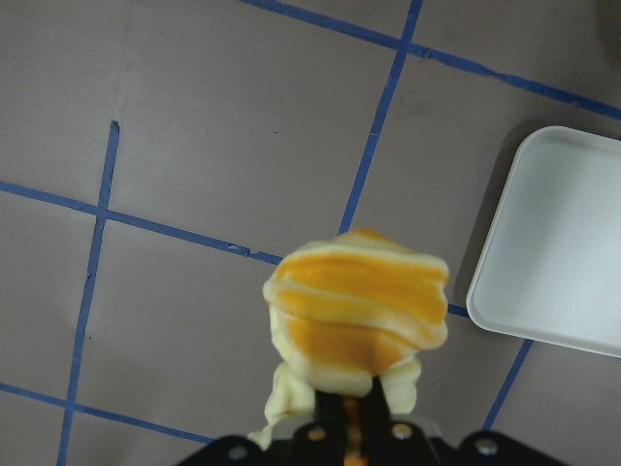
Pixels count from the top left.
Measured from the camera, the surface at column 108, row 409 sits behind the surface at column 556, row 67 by 108 mm.
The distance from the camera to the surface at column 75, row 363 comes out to 515 mm.
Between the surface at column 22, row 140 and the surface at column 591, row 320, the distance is 623 mm.
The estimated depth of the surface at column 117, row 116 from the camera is 439 mm.
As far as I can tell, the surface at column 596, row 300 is 485 mm from the camera.
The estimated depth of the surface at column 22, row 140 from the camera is 446 mm.
